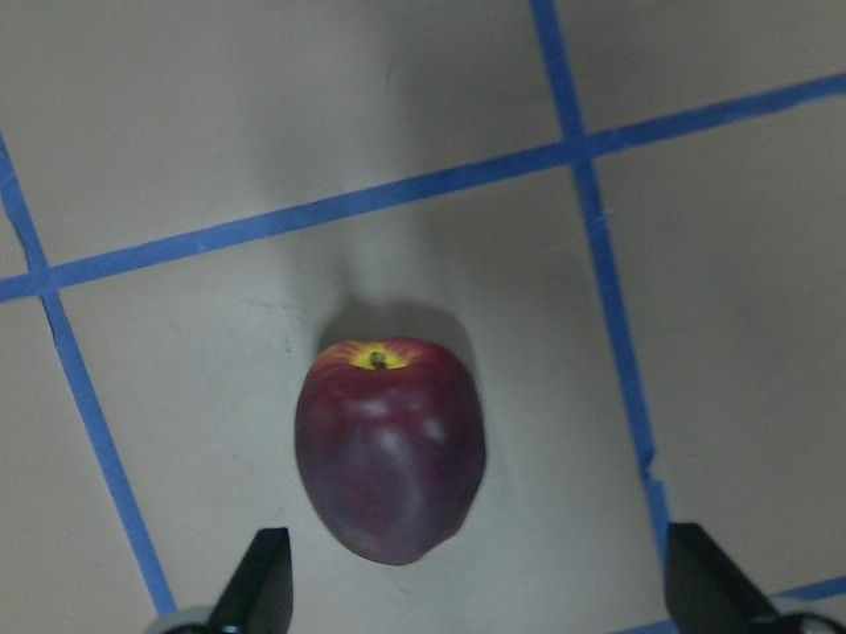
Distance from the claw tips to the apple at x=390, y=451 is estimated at 73 millimeters.
